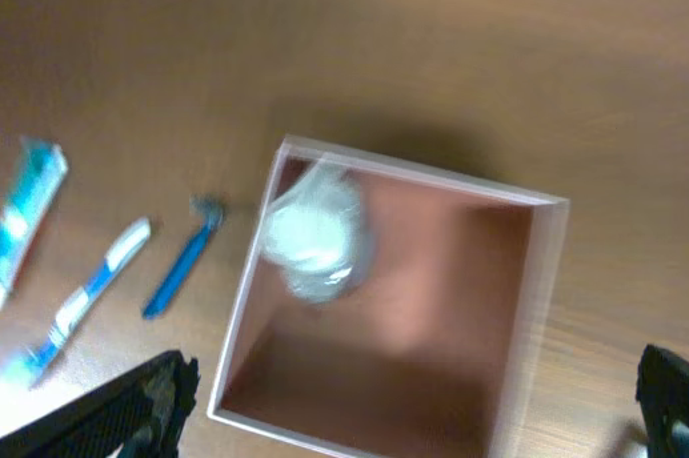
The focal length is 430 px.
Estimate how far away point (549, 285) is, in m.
0.372
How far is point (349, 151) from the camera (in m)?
0.400
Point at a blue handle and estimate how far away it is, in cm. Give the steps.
Pixel: (157, 302)
Opposite edges: (148, 319), (207, 227)
Apparent span = sqrt((207 - 148)^2 + (319 - 227)^2) = 109 px
Actual span ≈ 9.6 cm
Distance from the camera = focal length * actual span / apparent span = 430 * 9.6 / 109 = 37.9 cm
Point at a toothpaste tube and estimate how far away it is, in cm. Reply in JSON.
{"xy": [43, 169], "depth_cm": 40.6}
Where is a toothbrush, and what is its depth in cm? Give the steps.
Pixel: (27, 366)
Opposite edges: (13, 384), (149, 225)
Apparent span = sqrt((149 - 13)^2 + (384 - 225)^2) = 209 px
Actual span ≈ 18.7 cm
Distance from the camera = focal length * actual span / apparent span = 430 * 18.7 / 209 = 38.5 cm
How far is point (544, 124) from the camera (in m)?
0.392
